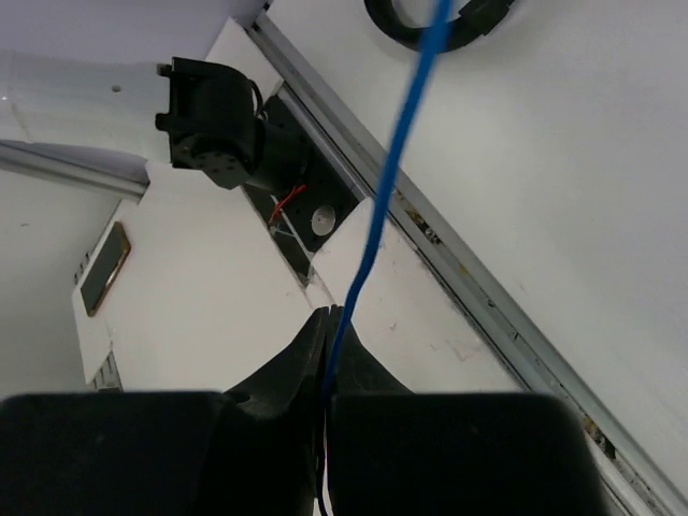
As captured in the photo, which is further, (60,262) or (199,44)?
(60,262)

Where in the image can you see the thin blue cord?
(398, 140)

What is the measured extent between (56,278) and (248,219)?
1.676 feet

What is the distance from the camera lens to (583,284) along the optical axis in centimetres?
26.4

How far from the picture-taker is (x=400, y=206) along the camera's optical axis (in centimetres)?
36.3

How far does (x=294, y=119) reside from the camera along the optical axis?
459 millimetres

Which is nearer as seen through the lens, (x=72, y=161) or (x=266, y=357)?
(x=266, y=357)

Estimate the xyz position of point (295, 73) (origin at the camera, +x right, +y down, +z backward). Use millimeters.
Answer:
(-57, -211, -477)

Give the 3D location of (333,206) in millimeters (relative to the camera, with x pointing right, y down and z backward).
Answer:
(-12, -51, -404)

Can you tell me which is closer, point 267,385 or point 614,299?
point 267,385

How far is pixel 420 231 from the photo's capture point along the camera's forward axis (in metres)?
0.348

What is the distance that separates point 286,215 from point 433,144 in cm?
17.3

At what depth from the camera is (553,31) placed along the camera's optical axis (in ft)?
0.973

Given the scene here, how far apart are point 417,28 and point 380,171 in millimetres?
117

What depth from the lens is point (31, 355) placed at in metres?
0.809

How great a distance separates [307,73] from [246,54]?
0.128 metres

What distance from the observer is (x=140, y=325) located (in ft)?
2.085

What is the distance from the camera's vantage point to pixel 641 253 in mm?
247
